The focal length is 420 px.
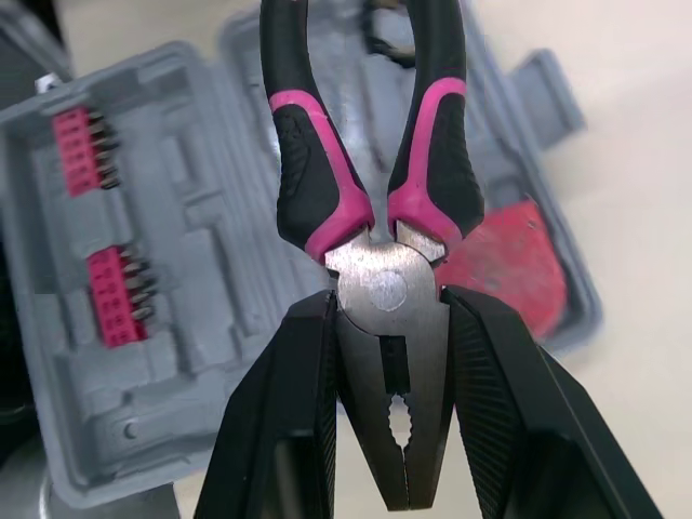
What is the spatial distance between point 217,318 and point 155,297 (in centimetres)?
3.6

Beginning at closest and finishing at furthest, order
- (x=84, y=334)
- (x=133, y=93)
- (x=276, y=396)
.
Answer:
(x=276, y=396)
(x=84, y=334)
(x=133, y=93)

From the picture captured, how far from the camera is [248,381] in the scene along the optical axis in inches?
2.69

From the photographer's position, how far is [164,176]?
0.702ft

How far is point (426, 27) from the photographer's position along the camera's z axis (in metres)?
0.100

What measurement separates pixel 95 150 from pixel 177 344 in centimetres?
10.9

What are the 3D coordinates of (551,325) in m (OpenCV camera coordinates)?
(0.083, 0.027, 0.173)

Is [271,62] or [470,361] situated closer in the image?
[470,361]

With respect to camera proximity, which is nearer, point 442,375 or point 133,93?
point 442,375

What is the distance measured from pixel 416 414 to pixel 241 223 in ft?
0.459

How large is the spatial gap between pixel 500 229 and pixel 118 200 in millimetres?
180

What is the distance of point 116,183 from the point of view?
21.4 cm

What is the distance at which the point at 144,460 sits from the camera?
188 mm

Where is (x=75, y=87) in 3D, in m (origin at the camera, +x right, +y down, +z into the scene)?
(-0.141, -0.089, 0.218)

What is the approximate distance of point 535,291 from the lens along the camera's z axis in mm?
172

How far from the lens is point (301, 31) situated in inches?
4.11

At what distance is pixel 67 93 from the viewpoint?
218mm

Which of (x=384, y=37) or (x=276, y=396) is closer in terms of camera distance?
(x=276, y=396)

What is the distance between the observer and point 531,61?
7.07 inches

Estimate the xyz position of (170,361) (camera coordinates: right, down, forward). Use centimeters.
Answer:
(-8.1, 4.6, 19.3)

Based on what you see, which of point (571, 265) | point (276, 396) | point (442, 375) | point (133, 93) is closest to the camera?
point (276, 396)

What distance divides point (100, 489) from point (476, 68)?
10.00 inches

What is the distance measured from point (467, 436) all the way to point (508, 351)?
0.022 meters
